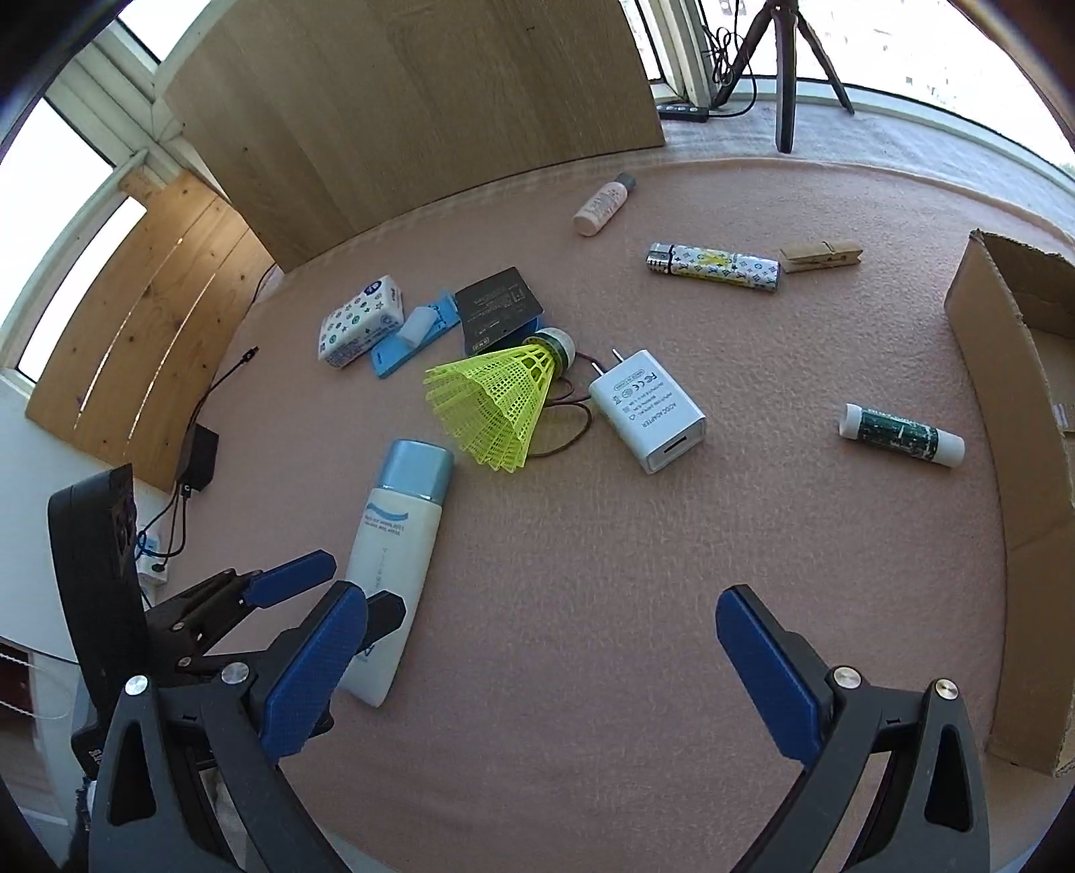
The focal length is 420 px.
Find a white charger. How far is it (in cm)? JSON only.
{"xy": [649, 410], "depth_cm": 17.1}
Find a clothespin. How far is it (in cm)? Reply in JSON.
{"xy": [820, 256], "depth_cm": 17.9}
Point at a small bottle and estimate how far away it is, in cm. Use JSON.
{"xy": [602, 205], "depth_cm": 24.9}
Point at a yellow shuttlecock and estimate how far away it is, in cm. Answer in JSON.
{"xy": [498, 403], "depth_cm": 17.7}
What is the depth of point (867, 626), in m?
0.121
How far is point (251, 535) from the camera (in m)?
0.287
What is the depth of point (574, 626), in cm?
17.0
